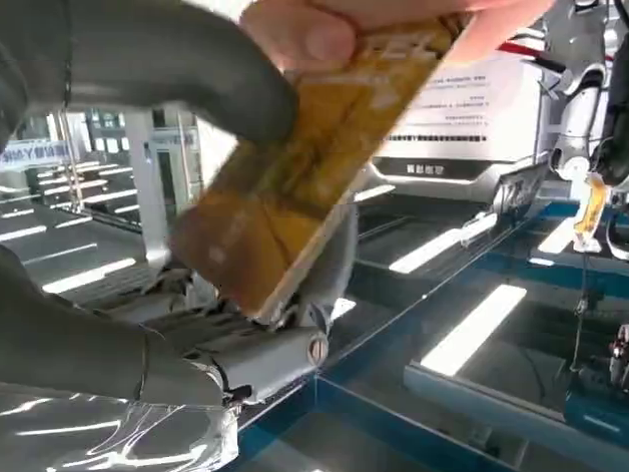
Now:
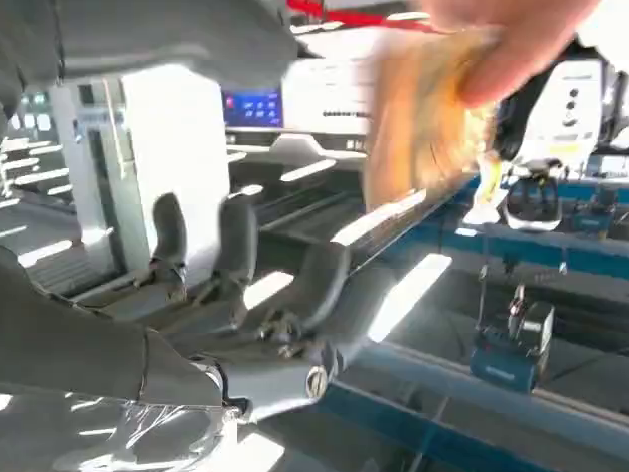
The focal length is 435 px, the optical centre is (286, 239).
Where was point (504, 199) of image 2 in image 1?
[605, 228]
